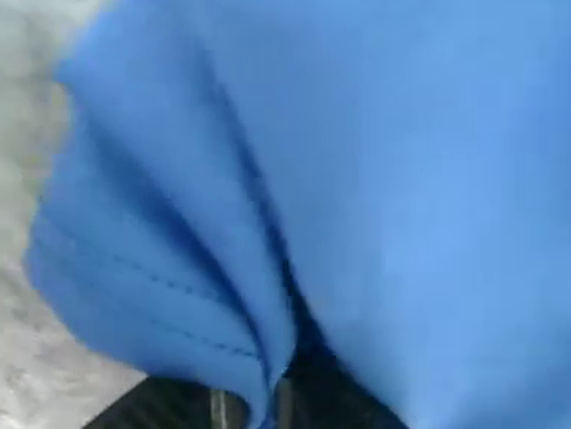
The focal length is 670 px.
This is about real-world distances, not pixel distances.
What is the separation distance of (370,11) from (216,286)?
0.174 feet

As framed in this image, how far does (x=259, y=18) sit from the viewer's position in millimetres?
78

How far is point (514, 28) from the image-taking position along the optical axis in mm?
78

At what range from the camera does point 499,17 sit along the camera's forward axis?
0.077 meters

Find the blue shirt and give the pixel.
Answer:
(451, 176)

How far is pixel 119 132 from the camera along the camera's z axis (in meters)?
0.093

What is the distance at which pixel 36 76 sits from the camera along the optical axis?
0.095 metres

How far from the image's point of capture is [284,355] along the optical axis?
0.386 ft

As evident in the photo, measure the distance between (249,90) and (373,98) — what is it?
1.6cm

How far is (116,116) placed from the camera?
0.091m

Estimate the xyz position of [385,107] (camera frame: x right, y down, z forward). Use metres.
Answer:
(0.013, -0.013, 0.084)

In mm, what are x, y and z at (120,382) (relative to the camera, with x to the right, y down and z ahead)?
(-36, 37, 146)

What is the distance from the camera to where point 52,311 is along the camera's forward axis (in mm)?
130

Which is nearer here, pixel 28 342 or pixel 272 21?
pixel 272 21

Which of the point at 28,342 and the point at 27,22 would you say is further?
the point at 28,342

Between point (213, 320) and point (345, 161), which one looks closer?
point (345, 161)

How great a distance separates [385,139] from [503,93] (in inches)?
0.62
